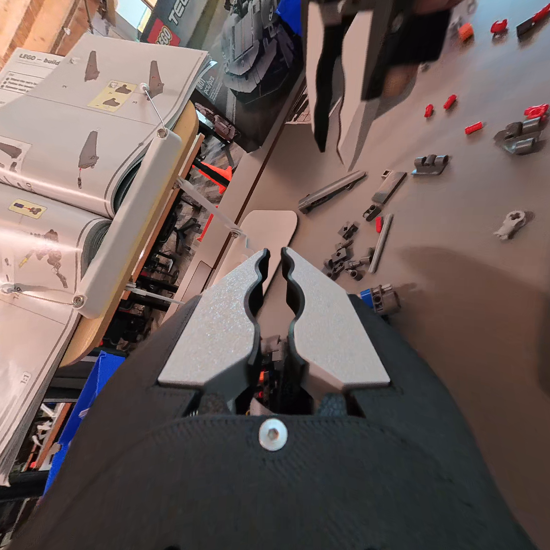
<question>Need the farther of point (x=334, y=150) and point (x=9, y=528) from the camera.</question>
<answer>point (x=9, y=528)</answer>
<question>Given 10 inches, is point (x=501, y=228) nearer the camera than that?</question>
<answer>Yes</answer>
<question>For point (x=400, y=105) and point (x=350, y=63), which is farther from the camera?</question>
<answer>point (x=400, y=105)</answer>
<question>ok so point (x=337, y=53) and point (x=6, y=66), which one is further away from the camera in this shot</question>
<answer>point (x=6, y=66)</answer>
